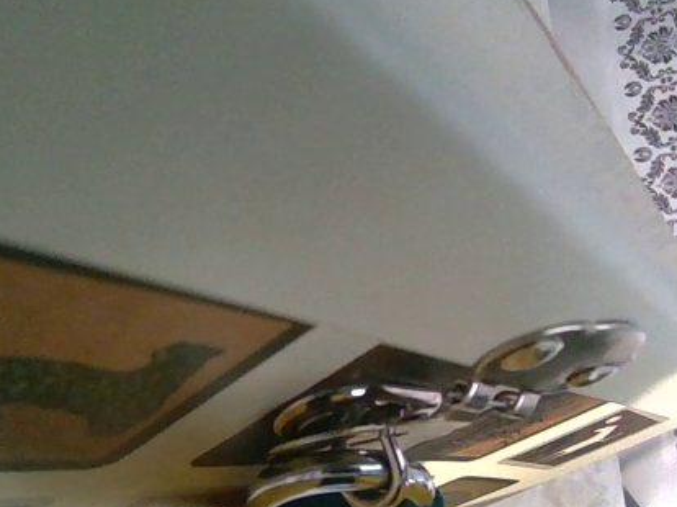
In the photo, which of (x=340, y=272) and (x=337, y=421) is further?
(x=337, y=421)

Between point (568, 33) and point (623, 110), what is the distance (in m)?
0.090

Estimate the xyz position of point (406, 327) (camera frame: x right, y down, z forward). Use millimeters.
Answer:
(6, 7, 60)

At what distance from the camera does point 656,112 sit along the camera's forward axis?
578mm

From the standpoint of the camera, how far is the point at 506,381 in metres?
0.078

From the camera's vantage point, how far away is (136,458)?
0.071m

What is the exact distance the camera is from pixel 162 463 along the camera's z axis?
0.245 feet

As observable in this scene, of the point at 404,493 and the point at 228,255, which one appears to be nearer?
the point at 228,255

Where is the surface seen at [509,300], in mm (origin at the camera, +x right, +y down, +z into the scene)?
(16, 4, 61)

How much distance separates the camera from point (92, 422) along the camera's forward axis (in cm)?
6.1

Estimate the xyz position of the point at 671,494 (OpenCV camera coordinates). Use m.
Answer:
(0.321, 0.232, 0.595)

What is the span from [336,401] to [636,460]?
64.4 cm

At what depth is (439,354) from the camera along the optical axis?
6.7 cm

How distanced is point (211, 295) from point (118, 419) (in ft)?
0.073

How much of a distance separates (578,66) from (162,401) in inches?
24.79

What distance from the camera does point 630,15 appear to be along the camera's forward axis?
0.585m

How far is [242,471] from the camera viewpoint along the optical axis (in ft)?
0.273

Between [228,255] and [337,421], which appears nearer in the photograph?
[228,255]

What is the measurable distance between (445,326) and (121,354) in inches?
1.17

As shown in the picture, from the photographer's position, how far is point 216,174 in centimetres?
3.9

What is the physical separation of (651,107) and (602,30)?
0.275 feet
